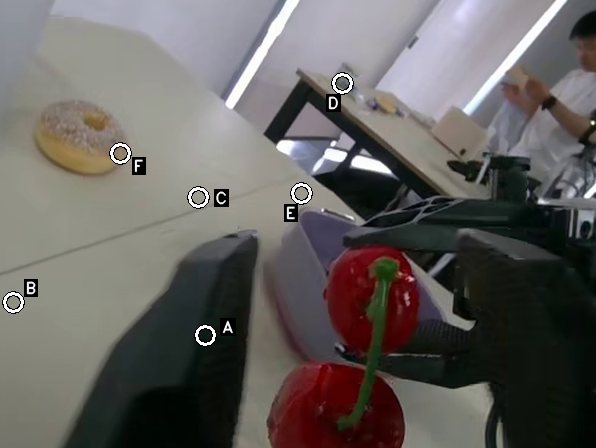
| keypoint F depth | 446 millimeters |
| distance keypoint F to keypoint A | 418 millimeters |
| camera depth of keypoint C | 505 millimeters |
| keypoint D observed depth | 1484 millimeters |
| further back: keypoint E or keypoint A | keypoint E |
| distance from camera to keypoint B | 290 millimeters |
